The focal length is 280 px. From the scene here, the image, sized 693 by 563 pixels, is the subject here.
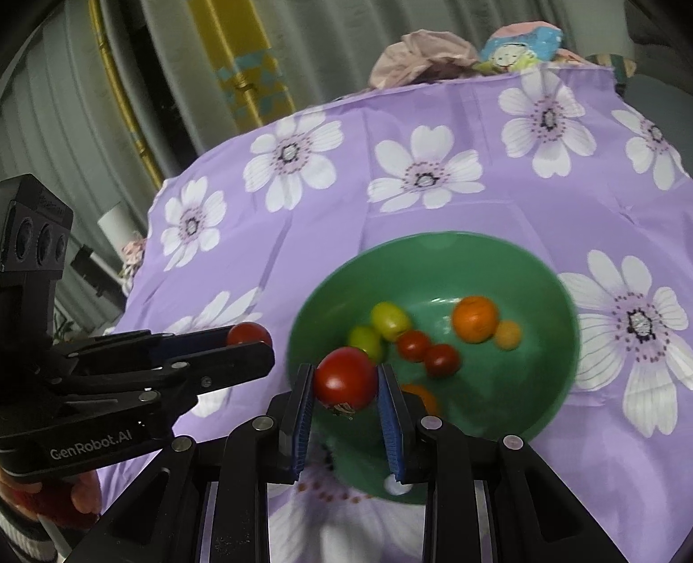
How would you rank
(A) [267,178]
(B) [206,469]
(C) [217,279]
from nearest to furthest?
(B) [206,469], (C) [217,279], (A) [267,178]

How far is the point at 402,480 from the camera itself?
0.204ft

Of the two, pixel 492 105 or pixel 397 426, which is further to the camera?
pixel 492 105

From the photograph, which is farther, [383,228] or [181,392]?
[383,228]

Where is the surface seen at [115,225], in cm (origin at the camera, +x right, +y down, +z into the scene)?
(-107.3, -28.8, 92.7)

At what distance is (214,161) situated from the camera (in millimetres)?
612

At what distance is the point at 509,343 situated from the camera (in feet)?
0.65

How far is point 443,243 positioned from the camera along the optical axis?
245mm

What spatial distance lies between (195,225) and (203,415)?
55.2cm

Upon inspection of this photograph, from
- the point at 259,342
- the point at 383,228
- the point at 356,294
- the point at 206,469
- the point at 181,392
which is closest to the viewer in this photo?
the point at 206,469

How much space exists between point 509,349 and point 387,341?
113mm

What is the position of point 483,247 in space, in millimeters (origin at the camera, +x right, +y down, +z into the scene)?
(121, -31, 221)

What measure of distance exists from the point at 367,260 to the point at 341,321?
62 mm

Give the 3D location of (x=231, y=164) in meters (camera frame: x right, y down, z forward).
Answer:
(-0.284, -0.295, 0.600)

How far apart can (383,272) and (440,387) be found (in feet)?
0.39

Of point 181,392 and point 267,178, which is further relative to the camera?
point 267,178

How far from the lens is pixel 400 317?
0.807 feet

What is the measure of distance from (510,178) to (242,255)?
0.56 meters

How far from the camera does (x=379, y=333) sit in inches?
9.86

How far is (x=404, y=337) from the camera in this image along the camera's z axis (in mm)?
234

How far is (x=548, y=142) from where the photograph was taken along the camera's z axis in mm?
398

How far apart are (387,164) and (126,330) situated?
675mm

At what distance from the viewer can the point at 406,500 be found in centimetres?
9.5
